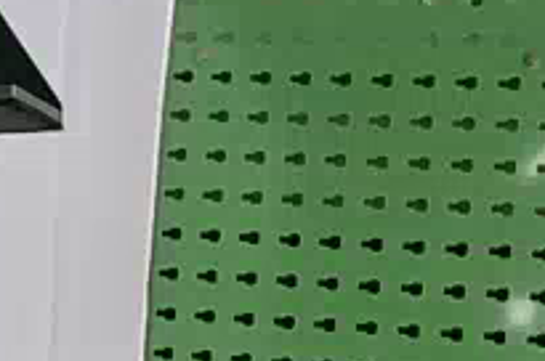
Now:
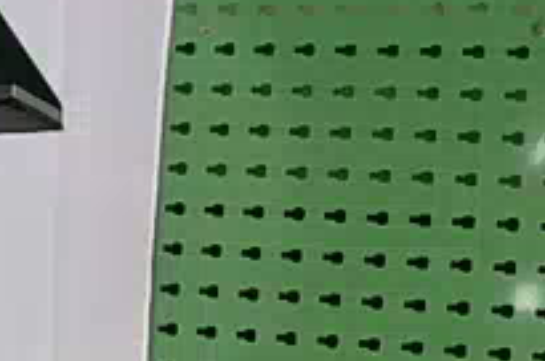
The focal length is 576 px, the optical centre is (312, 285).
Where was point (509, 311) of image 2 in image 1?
[501, 338]
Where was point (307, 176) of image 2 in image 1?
[302, 201]
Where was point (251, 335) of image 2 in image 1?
[246, 360]
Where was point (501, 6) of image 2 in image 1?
[491, 38]
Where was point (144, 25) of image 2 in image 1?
[143, 54]
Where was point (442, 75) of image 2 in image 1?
[435, 105]
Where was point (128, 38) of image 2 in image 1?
[127, 67]
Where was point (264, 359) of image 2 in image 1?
out of view
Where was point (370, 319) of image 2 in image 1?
[365, 345]
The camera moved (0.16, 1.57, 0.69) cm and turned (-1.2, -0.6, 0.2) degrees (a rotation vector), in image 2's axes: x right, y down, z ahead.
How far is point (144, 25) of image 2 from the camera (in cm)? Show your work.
Match in image 1: (143, 54)
Lens distortion: small
Without the rotation = (143, 54) rotated by (1.2, 0.6, -0.2) degrees = (147, 41)
Parallax in y = 41 - 25 = 16 px
Pixels from centre = 41 - 285 = -244 px
Depth = (focal length * move down - pixels from centre * move ahead) / parallax = (576 * 1.57 - (-244) * 0.69) / 16 = (904.32 - (-168.36)) / 16 = 1072.68 / 16 = 67.0 cm
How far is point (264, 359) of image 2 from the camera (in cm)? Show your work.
Match in image 1: out of view, so can't triangulate
Estimated depth ≈ 69.2 cm
